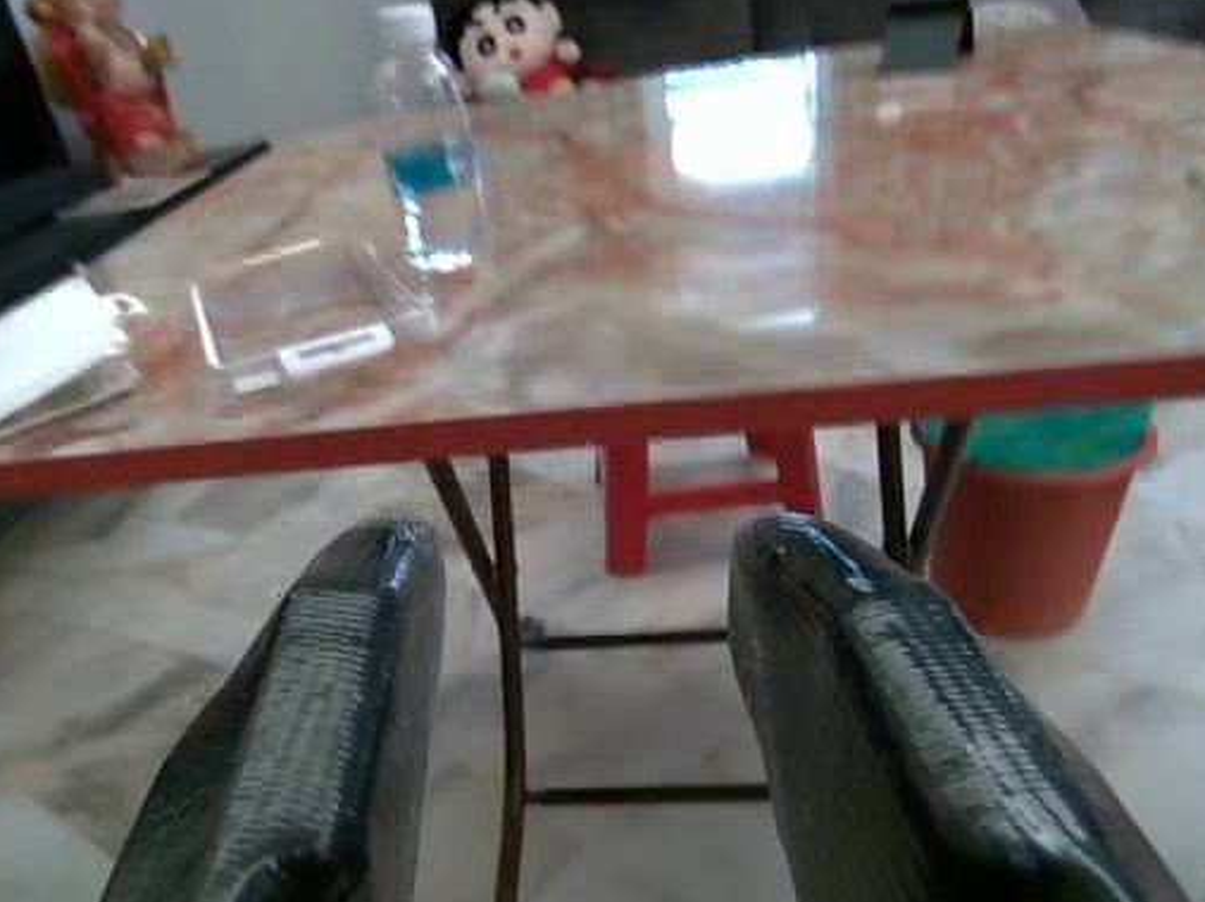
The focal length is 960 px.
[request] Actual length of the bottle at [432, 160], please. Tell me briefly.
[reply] Probably 5.5 inches.
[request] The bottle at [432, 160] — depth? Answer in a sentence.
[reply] It's 20.2 inches away.
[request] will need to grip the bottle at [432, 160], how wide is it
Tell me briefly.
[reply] Looks like 1.9 inches.
